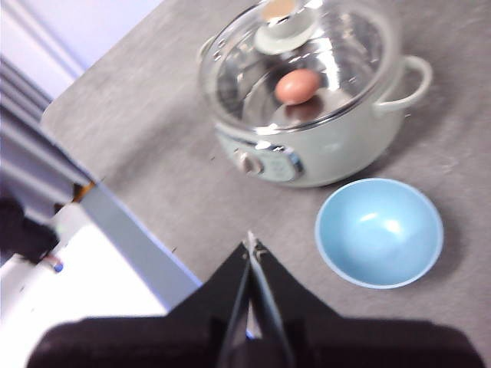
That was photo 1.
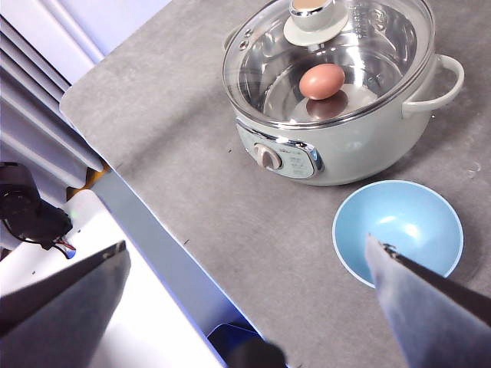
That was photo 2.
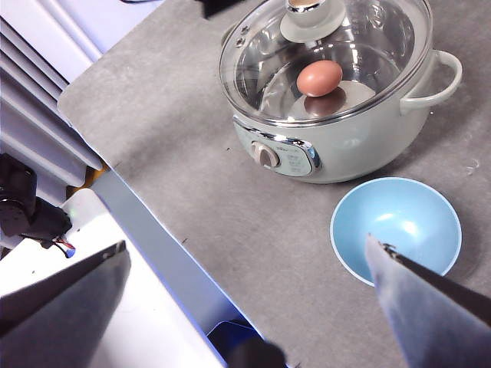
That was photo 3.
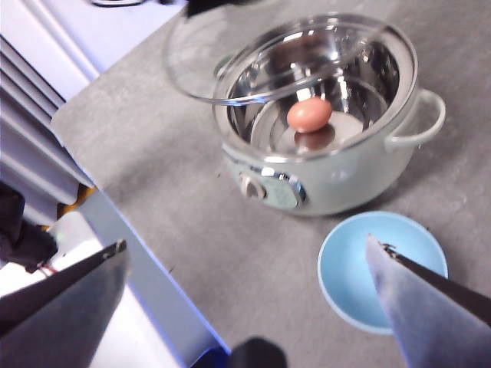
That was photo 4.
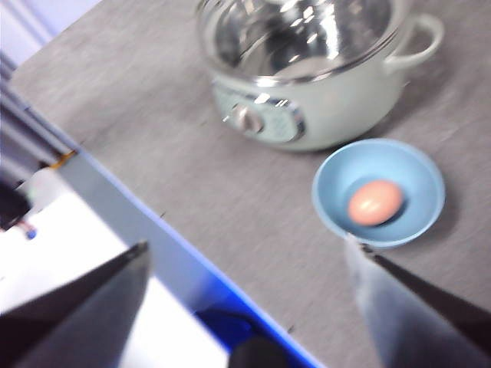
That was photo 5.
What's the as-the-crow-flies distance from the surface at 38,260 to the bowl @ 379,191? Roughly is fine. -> The Euclidean distance from the surface at 38,260 to the bowl @ 379,191 measures 0.45 m.
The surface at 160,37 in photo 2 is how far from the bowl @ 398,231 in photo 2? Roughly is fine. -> The surface at 160,37 in photo 2 lies at a distance from the bowl @ 398,231 in photo 2 of about 0.67 m.
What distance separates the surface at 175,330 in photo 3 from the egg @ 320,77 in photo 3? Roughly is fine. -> A straight line from the surface at 175,330 in photo 3 to the egg @ 320,77 in photo 3 would be 0.36 m long.
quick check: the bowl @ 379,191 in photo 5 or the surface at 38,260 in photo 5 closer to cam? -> Of the bowl @ 379,191 in photo 5 and the surface at 38,260 in photo 5, nearest the camera position is the bowl @ 379,191 in photo 5.
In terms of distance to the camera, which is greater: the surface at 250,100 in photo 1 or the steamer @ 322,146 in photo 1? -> Of the pair the surface at 250,100 in photo 1 and the steamer @ 322,146 in photo 1, the one farther out is the surface at 250,100 in photo 1.
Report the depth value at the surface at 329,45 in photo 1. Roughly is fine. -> The surface at 329,45 in photo 1 has a depth from the camera of 0.47 m.
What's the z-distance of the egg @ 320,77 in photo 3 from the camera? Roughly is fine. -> The camera sees the egg @ 320,77 in photo 3 at a depth of 0.42 m.
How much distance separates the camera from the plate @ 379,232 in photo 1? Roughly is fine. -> From where the picture was taken, the plate @ 379,232 in photo 1 is about 0.39 m away.
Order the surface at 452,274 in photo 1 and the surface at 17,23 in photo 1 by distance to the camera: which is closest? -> Of the surface at 452,274 in photo 1 and the surface at 17,23 in photo 1, the shallower in depth is the surface at 452,274 in photo 1.
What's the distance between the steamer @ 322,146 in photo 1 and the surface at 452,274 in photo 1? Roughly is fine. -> From the steamer @ 322,146 in photo 1 to the surface at 452,274 in photo 1 it is 0.19 m.
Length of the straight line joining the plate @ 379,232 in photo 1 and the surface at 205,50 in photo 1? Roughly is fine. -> The distance of the plate @ 379,232 in photo 1 from the surface at 205,50 in photo 1 is about 0.33 m.
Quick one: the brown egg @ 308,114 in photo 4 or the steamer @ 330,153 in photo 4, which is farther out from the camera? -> As for the steamer @ 330,153 in photo 4 and the brown egg @ 308,114 in photo 4, the farther away is the brown egg.
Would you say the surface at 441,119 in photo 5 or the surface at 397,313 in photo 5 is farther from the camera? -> Of the surface at 441,119 in photo 5 and the surface at 397,313 in photo 5, the more remote from the camera is the surface at 441,119 in photo 5.
